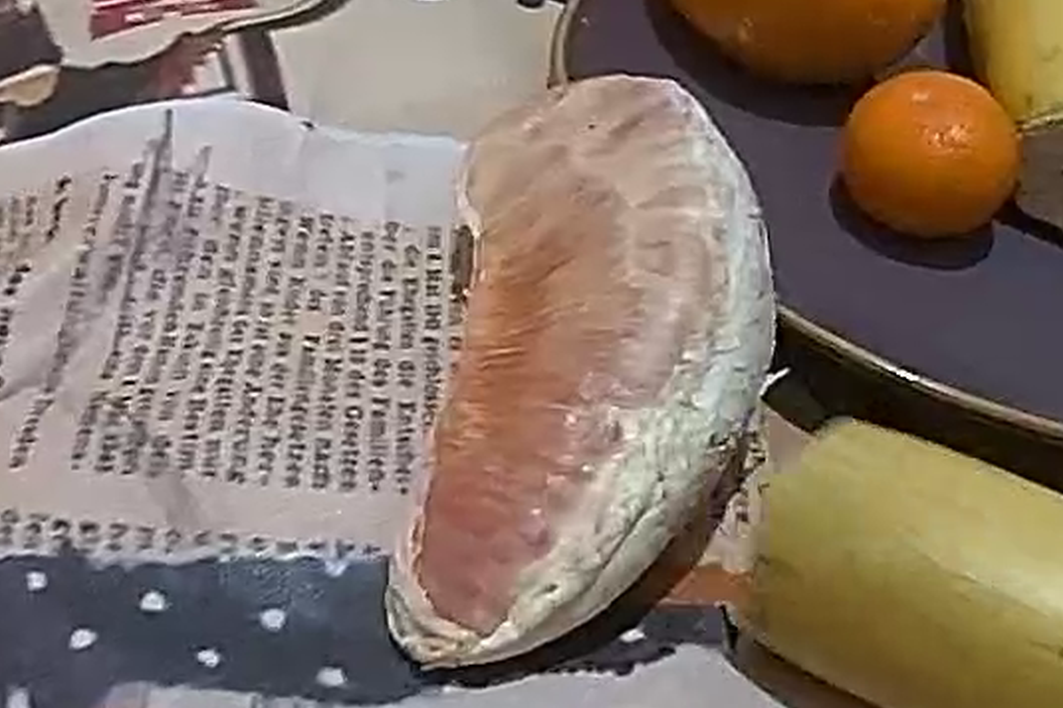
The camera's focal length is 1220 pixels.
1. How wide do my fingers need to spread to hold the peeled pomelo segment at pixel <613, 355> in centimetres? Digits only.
4.2
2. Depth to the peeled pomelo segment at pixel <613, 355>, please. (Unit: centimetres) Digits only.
16.2
